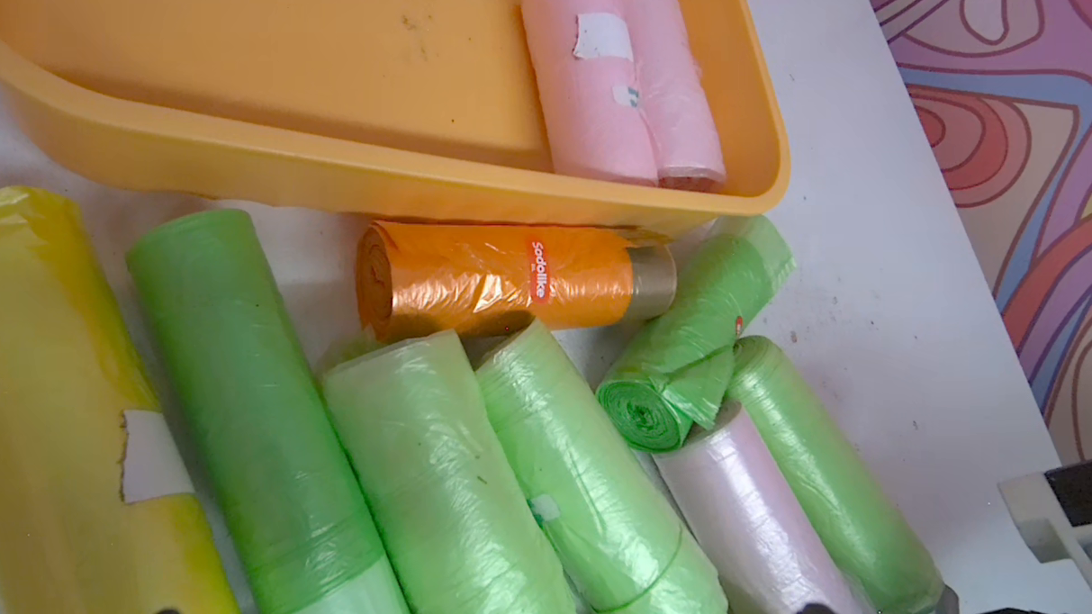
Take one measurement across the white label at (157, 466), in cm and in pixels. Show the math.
Real size ~ 2.2 cm
Endpoints: (157, 412), (157, 497)
Apparent size = 497 - 412 = 85 px
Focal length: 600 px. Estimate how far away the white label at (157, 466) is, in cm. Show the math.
Depth = focal length * real size / apparent size = 600 * 2.2 / 85 = 15.5 cm
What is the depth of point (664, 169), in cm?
31.2
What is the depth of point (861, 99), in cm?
54.3
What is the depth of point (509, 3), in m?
0.348
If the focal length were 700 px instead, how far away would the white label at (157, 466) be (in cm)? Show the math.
Depth = focal length * real size / apparent size = 700 * 2.2 / 85 = 18.1 cm
